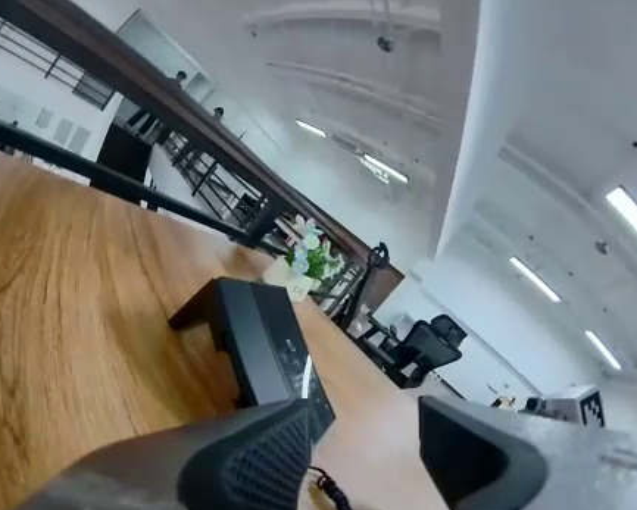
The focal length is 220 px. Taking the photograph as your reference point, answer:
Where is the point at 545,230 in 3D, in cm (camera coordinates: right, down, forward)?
(365.6, -55.2, 253.9)

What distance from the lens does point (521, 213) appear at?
2799mm

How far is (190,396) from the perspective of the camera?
0.569ft

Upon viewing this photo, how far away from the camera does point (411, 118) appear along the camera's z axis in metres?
3.222

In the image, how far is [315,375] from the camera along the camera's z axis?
247 millimetres

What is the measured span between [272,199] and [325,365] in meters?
0.602

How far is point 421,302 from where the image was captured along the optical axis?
4.405m

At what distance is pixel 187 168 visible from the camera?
4.061m

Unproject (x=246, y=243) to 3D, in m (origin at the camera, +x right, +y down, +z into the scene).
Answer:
(-0.272, -0.047, 0.845)

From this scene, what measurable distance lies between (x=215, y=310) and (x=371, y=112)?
4.726m

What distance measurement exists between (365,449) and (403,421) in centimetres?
17.8

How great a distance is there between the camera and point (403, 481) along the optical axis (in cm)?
20.0

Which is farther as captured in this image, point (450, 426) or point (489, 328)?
point (489, 328)

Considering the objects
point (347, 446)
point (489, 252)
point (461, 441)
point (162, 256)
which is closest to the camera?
point (461, 441)

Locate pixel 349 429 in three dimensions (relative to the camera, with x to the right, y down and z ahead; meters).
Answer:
(0.035, 0.248, 0.256)

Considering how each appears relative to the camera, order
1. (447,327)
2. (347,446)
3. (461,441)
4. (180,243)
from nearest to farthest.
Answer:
1. (461,441)
2. (347,446)
3. (180,243)
4. (447,327)

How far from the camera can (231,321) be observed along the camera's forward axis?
191mm

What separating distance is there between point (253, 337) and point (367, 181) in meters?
5.511

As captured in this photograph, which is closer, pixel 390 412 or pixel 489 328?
pixel 390 412

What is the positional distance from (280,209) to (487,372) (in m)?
5.073

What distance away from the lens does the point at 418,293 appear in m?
4.473

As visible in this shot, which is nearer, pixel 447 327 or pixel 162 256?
pixel 162 256

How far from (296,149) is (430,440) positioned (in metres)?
6.720
